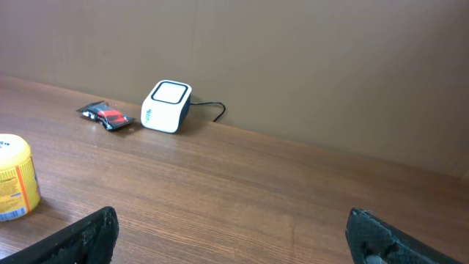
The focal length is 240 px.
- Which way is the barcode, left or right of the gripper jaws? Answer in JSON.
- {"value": "left"}
